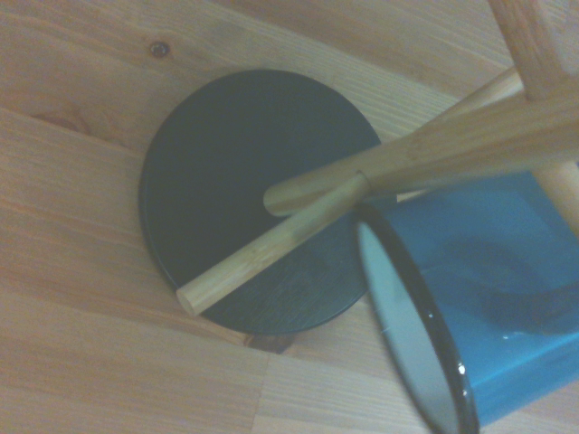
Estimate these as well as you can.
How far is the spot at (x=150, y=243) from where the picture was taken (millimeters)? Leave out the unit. 293
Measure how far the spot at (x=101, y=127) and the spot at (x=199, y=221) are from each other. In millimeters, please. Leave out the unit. 75
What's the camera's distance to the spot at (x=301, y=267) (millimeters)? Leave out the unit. 315
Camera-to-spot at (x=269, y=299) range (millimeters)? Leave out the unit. 308
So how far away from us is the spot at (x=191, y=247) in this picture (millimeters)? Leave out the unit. 297
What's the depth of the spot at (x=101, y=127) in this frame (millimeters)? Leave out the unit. 302
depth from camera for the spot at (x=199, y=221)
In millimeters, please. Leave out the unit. 299
